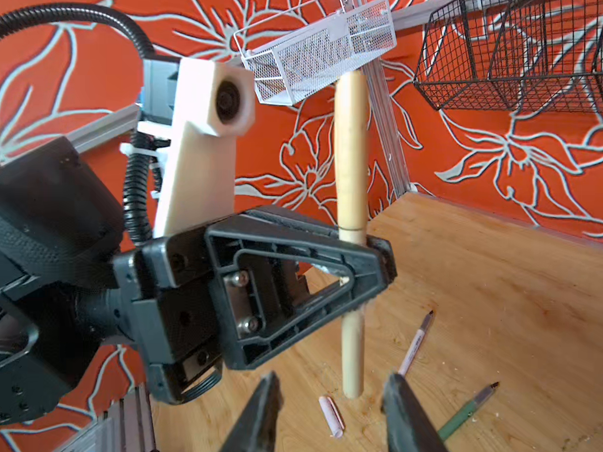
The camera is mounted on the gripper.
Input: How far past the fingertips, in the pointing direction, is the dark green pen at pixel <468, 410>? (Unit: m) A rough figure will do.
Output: About 0.19 meters along the axis.
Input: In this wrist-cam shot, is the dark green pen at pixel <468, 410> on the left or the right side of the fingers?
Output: Right for the dark green pen at pixel <468, 410>.
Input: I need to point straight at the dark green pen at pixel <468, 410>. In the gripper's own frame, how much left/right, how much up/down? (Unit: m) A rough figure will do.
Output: It's 0.17 meters right and 0.31 meters down.
